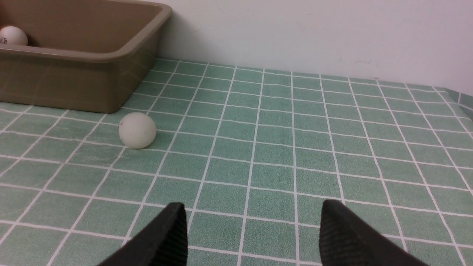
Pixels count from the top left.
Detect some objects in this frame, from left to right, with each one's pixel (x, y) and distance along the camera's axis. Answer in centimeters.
- white ball: [9, 35], 52.0 cm
- brown box: [88, 55], 35.8 cm
- white ball: [136, 130], 35.8 cm

